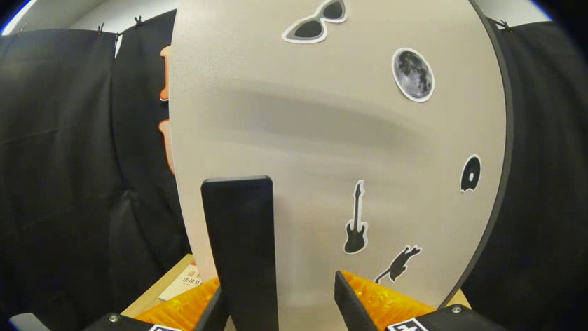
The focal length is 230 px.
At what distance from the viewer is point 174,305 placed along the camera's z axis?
86 millimetres

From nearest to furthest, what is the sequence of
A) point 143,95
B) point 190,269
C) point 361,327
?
point 361,327, point 190,269, point 143,95

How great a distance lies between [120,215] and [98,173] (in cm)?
21.8

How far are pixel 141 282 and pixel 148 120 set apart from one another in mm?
790

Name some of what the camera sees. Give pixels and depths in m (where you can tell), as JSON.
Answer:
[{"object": "small paper card", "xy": [185, 282], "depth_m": 0.501}, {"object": "tall dark handle", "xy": [241, 257]}, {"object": "white shoe cabinet", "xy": [336, 131]}]

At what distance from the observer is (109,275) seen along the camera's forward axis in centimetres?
61.0

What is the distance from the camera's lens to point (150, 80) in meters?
0.659

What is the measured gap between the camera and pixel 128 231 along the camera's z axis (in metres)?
0.725

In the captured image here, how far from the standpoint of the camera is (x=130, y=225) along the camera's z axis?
735 mm

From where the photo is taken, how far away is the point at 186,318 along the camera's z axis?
0.078 meters

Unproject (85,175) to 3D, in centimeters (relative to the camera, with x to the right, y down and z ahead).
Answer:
(-78.4, 2.4, 60.1)

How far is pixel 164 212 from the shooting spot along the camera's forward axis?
0.760 meters

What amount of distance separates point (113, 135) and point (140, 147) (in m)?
0.176

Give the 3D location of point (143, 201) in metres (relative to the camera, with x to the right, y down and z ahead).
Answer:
(-0.583, 0.151, 0.742)

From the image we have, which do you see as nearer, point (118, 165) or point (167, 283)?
point (167, 283)

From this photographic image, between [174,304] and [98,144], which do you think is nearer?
[174,304]

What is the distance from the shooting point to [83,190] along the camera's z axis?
1.921 ft

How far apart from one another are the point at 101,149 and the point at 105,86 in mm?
314
